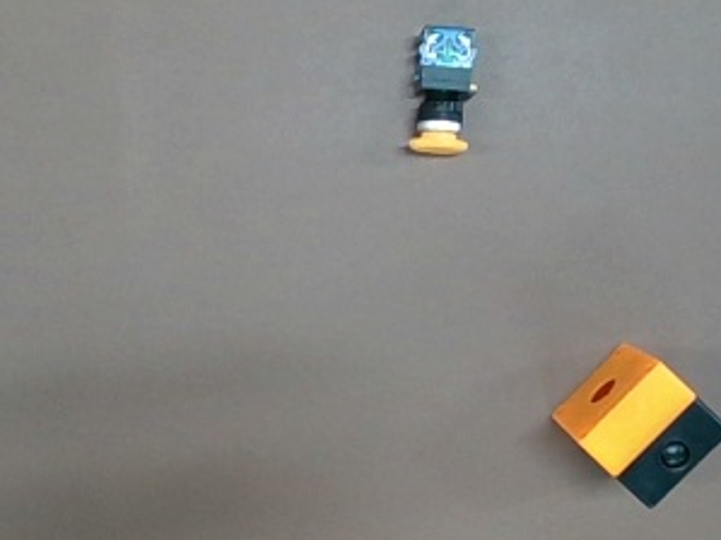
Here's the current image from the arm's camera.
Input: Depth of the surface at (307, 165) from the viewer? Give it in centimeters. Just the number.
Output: 63.7
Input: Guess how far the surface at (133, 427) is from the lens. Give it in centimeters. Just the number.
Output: 64.9
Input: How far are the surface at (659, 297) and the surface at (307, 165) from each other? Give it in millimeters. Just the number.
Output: 258
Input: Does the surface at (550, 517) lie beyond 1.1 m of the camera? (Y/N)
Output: N
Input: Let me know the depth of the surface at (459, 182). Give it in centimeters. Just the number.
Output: 64.1
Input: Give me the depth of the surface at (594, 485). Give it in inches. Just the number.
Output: 26.1
